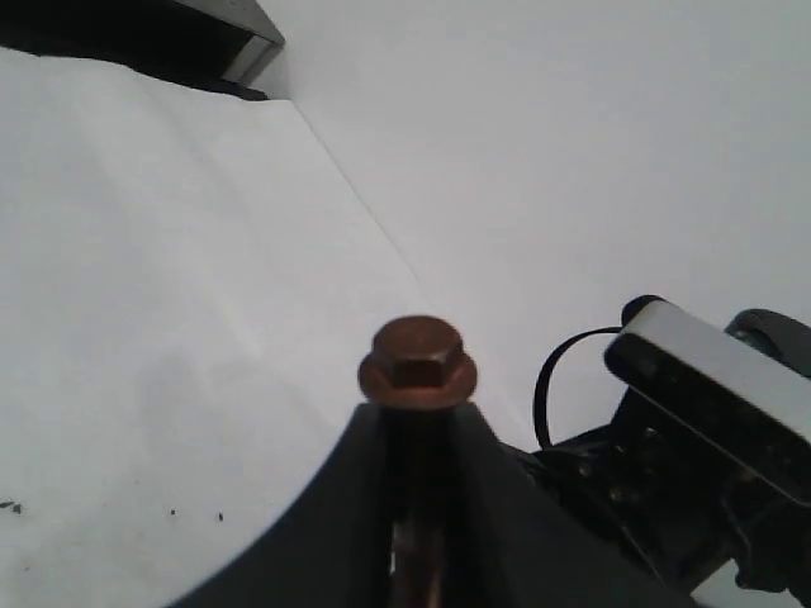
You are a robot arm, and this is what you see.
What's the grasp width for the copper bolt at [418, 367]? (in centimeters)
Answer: Just about 1.9 cm.
